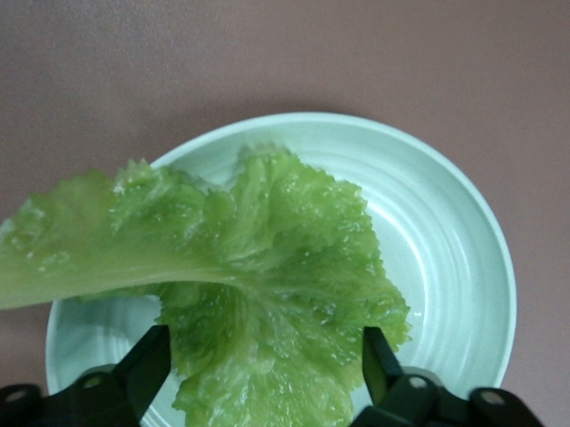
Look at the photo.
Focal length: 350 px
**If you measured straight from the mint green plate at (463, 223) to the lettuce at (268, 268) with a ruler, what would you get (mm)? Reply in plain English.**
In the real scene, the mint green plate at (463, 223) and the lettuce at (268, 268) are separated by 91mm, point to point.

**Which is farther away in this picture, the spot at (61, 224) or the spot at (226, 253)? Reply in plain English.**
As for the spot at (61, 224) and the spot at (226, 253), the farther away is the spot at (226, 253).

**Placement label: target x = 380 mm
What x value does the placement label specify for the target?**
The label specifies a target x value of 380 mm.

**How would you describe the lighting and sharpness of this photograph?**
The lighting is rather dim, and the image is slightly soft.

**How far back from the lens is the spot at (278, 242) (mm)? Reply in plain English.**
Seen from the camera, the spot at (278, 242) lies at a depth of 133mm.

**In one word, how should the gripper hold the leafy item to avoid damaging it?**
Gently

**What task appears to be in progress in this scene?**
The gripper appears to be picking up a lettuce leaf from a plate or placing it there.

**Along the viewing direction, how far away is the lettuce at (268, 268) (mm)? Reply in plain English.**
The distance from the camera to the lettuce at (268, 268) is 131mm.

